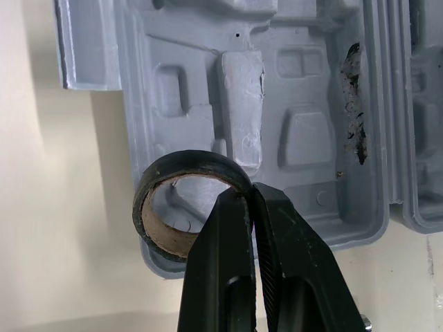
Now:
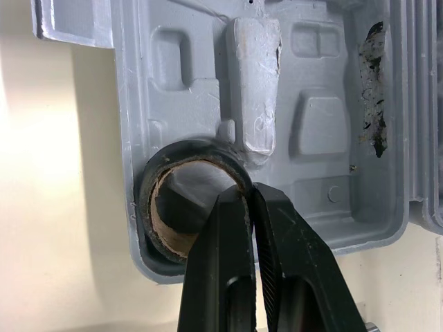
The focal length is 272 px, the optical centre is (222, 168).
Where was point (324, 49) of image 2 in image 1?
[308, 69]
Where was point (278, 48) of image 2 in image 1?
[261, 75]
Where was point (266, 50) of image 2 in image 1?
[250, 78]
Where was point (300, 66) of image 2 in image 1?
[283, 88]
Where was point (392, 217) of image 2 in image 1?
[373, 218]
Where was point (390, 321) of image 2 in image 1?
[380, 313]
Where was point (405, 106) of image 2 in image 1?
[382, 119]
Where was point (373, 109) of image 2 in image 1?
[355, 121]
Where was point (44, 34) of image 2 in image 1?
[69, 86]
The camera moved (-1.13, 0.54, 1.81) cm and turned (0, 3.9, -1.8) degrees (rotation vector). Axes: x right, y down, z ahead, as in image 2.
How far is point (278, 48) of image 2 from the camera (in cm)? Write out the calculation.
Match in image 1: (261, 75)
Lens distortion: small
Without the rotation = (261, 75) rotated by (0, -3.9, 1.8) degrees = (245, 77)
Shift in x = 245 - 278 = -33 px
Pixels from centre = 245 - 222 = 23 px
Depth = (focal length * move right - pixels from centre * move ahead) / shift = (272 * (-1.13) - 23 * 1.81) / (-33) = (-307.36 - 41.63) / (-33) = -348.99 / (-33) = 10.6 cm
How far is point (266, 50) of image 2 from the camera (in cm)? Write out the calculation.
Match in image 1: (250, 78)
Lens distortion: small
Without the rotation = (250, 78) rotated by (0, -3.9, 1.8) degrees = (234, 79)
Shift in x = 234 - 266 = -32 px
Pixels from centre = 234 - 222 = 12 px
Depth = (focal length * move right - pixels from centre * move ahead) / shift = (272 * (-1.13) - 12 * 1.81) / (-32) = (-307.36 - 21.72) / (-32) = -329.08 / (-32) = 10.3 cm
